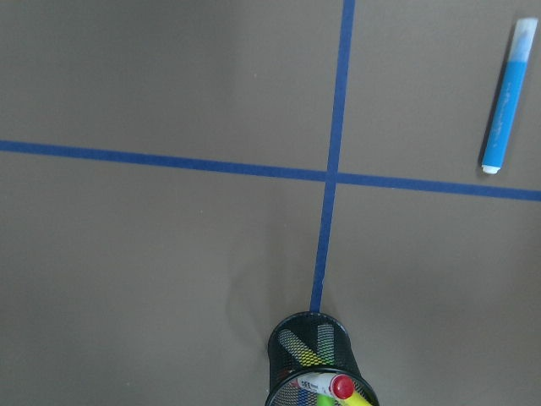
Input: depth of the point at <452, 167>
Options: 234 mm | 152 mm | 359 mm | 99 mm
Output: 359 mm
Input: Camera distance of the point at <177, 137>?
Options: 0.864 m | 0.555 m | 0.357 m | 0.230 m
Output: 0.357 m
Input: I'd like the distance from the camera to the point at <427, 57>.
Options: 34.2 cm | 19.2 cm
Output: 34.2 cm
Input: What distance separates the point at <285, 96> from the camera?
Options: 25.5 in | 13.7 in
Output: 13.7 in
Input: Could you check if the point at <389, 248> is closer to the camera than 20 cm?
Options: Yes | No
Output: No
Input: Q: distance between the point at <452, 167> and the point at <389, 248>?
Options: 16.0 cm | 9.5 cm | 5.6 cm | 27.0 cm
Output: 9.5 cm
